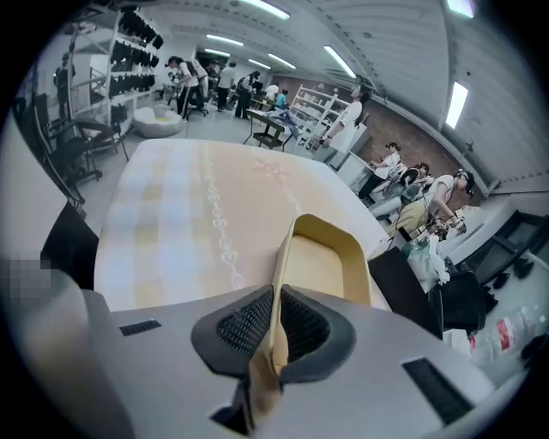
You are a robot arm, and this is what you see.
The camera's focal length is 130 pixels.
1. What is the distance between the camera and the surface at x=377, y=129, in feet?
Around 10.9 feet.
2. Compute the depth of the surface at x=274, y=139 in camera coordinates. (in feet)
I'd say 6.1 feet.
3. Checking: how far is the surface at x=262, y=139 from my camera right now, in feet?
6.8 feet.
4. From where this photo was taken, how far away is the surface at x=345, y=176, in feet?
About 10.8 feet from the camera.
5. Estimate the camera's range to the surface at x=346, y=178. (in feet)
Maybe 10.7 feet.
